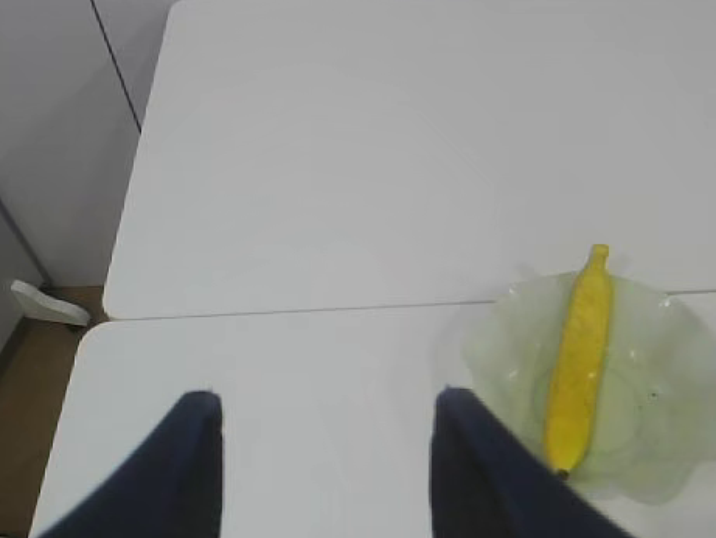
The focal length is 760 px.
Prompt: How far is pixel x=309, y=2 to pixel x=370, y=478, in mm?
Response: 750

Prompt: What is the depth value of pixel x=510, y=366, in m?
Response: 0.704

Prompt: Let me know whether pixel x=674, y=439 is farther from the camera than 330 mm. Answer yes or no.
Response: yes

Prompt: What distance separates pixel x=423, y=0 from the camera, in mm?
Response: 1110

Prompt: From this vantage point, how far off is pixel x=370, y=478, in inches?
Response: 25.8

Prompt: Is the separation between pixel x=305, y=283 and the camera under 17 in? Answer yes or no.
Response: no

